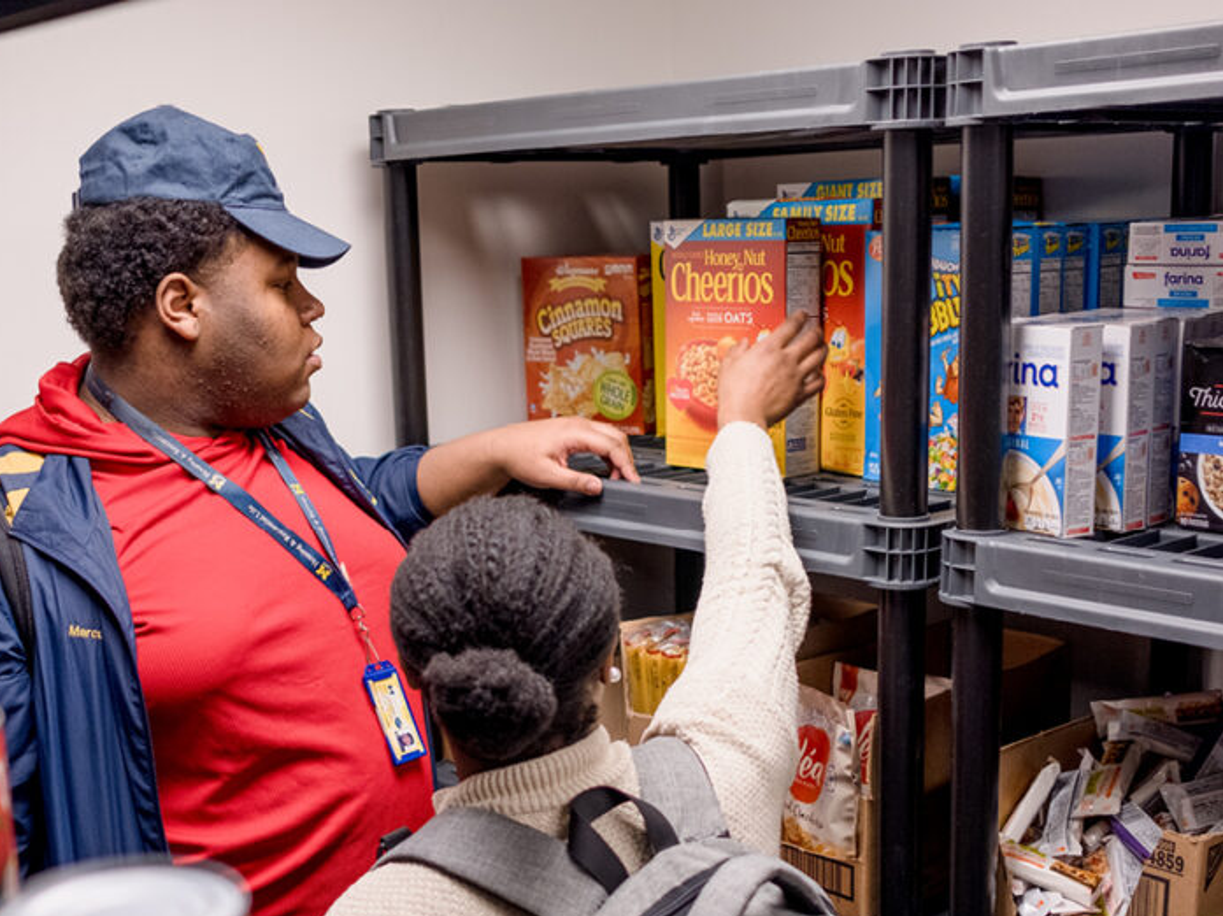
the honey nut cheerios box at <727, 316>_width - 18.5 centimetres.
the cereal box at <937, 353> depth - 225.3 centimetres.
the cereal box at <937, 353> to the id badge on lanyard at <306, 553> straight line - 71.0 centimetres.
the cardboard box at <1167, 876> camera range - 208.1 centimetres.
